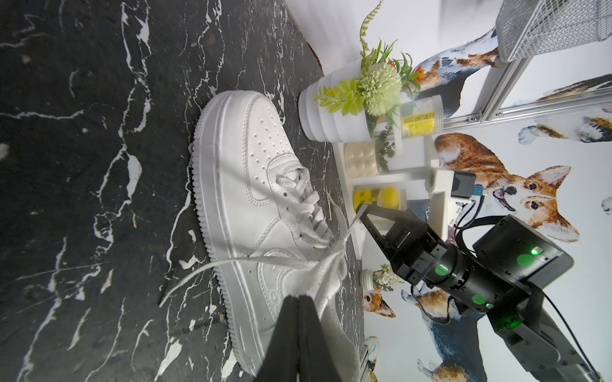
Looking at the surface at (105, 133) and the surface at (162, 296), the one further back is the surface at (162, 296).
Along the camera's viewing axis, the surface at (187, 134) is 18.5 centimetres out.
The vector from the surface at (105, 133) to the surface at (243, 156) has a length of 9.1 centimetres.
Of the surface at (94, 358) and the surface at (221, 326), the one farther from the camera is the surface at (221, 326).
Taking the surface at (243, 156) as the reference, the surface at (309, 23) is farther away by 24.9 centimetres.
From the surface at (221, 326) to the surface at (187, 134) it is 16.8 centimetres.
